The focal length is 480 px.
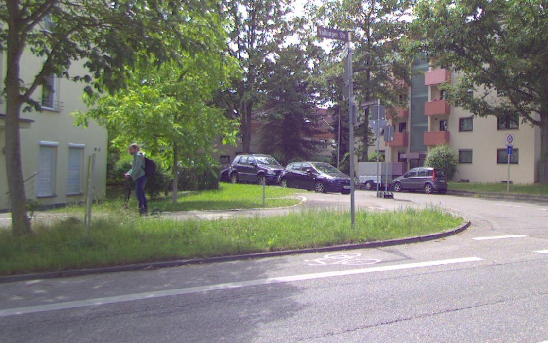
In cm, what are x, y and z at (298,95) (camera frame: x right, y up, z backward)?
(247, 708, -4613)

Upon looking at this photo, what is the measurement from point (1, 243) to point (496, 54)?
30848mm

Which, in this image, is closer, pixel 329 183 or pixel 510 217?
pixel 510 217

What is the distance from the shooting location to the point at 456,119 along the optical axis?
1598 inches

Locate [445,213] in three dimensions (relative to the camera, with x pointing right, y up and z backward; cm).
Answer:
(457, -108, -1230)

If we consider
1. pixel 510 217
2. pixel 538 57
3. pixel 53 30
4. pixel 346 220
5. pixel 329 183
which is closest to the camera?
pixel 53 30

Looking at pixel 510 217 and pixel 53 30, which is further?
pixel 510 217

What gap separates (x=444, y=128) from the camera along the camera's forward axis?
41054mm

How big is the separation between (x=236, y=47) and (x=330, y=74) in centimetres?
1226

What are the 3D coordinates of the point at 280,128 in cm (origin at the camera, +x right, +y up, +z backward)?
(75, 443, -5147)

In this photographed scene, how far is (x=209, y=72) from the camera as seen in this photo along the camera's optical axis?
15.0m

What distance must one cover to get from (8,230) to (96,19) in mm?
3658

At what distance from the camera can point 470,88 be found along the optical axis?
39.3 meters

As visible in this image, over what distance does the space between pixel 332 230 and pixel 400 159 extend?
123 ft

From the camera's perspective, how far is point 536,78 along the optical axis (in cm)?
2480

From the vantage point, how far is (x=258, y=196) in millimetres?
16015

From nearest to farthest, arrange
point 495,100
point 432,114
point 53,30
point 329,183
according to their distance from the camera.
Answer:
point 53,30 → point 329,183 → point 495,100 → point 432,114

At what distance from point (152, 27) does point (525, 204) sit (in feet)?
47.8

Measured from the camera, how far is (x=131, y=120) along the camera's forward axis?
44.6 feet

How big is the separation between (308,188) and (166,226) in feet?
40.5

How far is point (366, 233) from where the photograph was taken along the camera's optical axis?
9.35 meters

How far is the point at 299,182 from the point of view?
22470 millimetres

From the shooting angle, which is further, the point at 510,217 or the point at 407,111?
the point at 407,111
